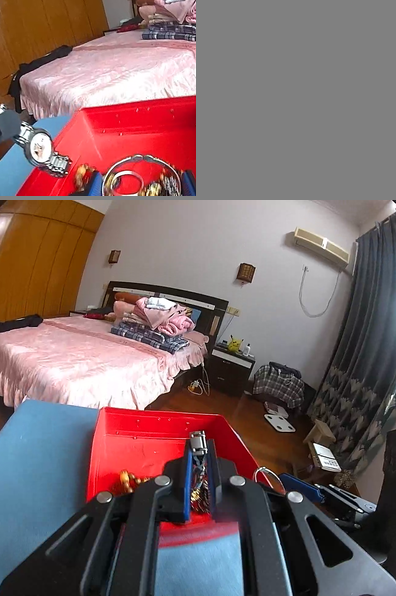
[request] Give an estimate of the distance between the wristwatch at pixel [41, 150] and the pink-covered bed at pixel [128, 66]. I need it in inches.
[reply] 34.6 inches
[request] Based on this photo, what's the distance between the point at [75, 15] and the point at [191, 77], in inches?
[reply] 116.0 inches
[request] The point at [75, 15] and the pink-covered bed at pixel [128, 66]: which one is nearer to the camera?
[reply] The pink-covered bed at pixel [128, 66]
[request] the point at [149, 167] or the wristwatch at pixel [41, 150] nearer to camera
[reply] The wristwatch at pixel [41, 150]
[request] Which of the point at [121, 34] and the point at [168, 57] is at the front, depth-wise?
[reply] The point at [168, 57]
